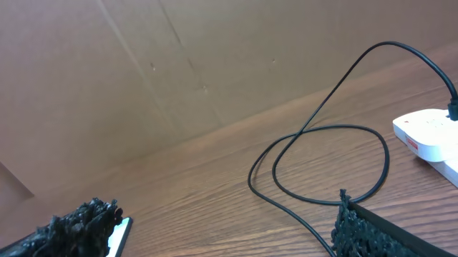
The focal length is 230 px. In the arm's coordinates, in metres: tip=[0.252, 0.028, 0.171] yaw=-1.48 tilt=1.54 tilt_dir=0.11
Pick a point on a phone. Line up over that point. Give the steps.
Phone: at (118, 238)
Where the gripper would land: below the image
Offset right in the image ≈ -0.303 m
Offset up in the image ≈ 0.210 m
Image right, in the arm's axes = (cos(yaw), sin(yaw)) = (cos(-1.48), sin(-1.48)) = (0.091, -0.996)
Image up, in the arm's axes = (-sin(yaw), cos(yaw)) = (0.996, 0.091)
Move = offset right × image right + offset up × image up = -0.303 × (0.091, -0.996) + 0.210 × (0.996, 0.091) = (0.182, 0.321) m
Target = tip + move = (0.252, 0.028) + (0.182, 0.321) = (0.434, 0.349) m
Length of the move = √(0.182² + 0.321²) = 0.369 m
Lined up before the move (within 0.02 m)? 0.369 ≥ 0.02, so no
